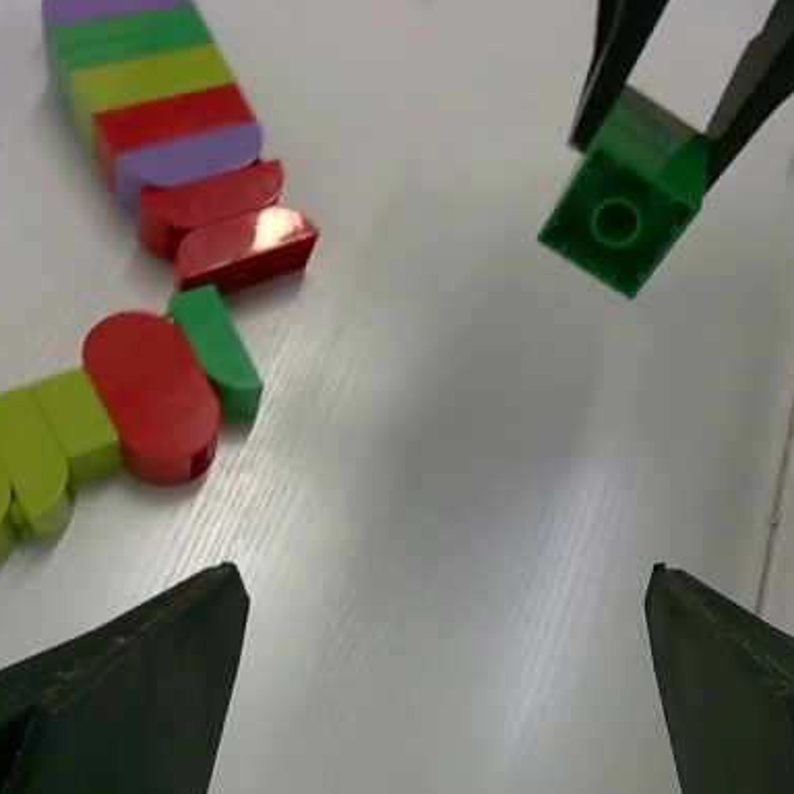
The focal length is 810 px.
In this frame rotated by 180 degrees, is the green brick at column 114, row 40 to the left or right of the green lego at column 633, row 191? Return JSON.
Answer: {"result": "right"}
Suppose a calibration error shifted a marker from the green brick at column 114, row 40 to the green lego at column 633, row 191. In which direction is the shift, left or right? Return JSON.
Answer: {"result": "right"}
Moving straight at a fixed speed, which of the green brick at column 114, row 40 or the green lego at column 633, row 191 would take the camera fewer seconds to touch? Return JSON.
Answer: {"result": "the green lego"}
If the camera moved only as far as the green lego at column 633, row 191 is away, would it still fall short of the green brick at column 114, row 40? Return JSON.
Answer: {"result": "yes"}
